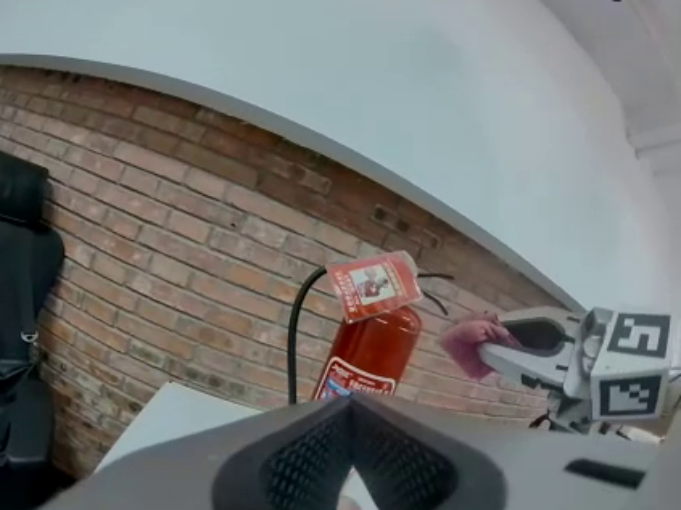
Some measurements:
Input: Is the breadth of the paper tag at (372, 287) smaller than 170 mm?
Output: yes
